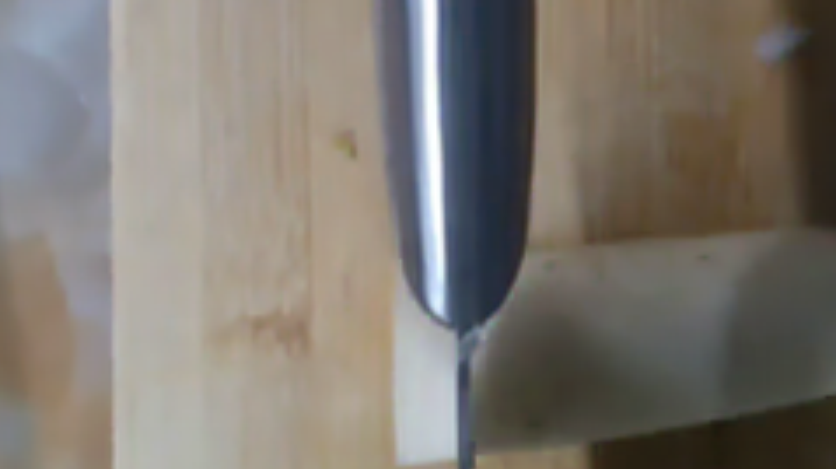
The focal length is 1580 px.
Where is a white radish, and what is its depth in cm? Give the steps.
Pixel: (771, 334)
Edge pixels: (748, 233), (770, 411)
Apparent size = √((770 − 748)² + (411 − 233)²) = 179 px
Real size ≈ 3.4 cm
Depth = focal length × real size ÷ apparent size = 1580 × 3.4 ÷ 179 = 30.0 cm
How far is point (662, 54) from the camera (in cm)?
31.1
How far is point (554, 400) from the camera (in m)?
0.291
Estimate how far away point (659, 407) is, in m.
0.292
